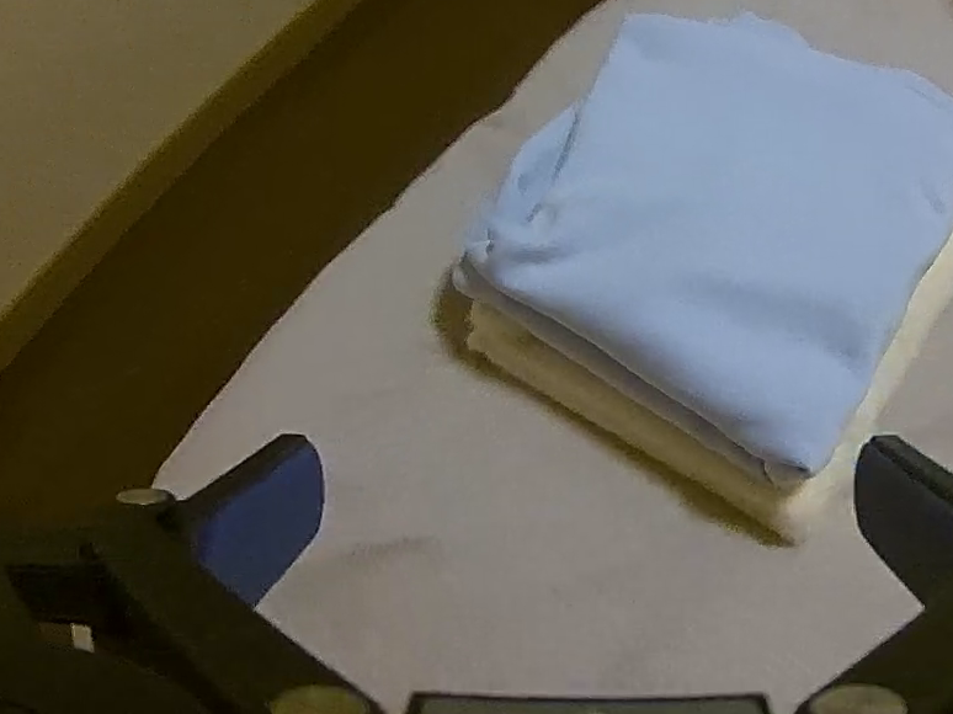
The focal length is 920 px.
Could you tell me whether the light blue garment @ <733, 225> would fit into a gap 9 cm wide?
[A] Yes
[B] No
[B]

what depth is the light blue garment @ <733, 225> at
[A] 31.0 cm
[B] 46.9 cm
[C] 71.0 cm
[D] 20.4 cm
[B]

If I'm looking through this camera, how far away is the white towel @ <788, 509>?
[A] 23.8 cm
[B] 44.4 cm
[B]

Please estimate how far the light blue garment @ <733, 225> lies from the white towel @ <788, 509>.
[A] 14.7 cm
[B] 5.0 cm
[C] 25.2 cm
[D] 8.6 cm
[A]

